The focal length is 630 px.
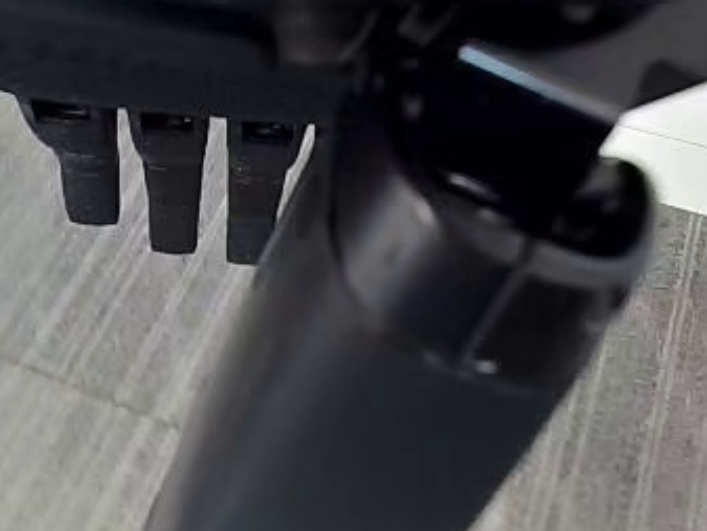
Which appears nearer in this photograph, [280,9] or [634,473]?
[280,9]

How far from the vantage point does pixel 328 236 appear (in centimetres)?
5.8

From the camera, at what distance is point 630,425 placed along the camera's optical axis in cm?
61.5

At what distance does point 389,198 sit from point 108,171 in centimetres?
8.7

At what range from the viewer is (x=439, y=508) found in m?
0.062

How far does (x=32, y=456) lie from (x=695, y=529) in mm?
591

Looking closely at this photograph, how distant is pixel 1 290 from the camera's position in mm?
651

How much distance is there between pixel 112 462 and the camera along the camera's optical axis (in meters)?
0.574

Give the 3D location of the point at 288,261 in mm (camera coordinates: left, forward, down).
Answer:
(7, 62, 0)

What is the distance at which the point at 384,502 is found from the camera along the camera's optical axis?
63 mm

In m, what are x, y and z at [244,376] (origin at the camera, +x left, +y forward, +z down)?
(0.012, 0.066, 0.012)

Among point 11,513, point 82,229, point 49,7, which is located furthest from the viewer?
point 82,229

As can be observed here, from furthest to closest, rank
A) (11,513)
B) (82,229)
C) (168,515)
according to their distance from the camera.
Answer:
(82,229), (11,513), (168,515)

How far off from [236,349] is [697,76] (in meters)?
0.056

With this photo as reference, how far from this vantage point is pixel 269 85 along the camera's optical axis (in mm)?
71

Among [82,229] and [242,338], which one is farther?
[82,229]

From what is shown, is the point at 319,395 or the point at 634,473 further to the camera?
the point at 634,473

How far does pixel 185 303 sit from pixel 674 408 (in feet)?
1.564

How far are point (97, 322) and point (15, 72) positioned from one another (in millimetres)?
619

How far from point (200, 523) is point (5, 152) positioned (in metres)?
0.796

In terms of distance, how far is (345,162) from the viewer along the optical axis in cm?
5.9

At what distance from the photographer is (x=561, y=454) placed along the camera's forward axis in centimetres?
60.1

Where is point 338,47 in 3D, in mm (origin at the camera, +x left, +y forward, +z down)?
(2, 60, -21)
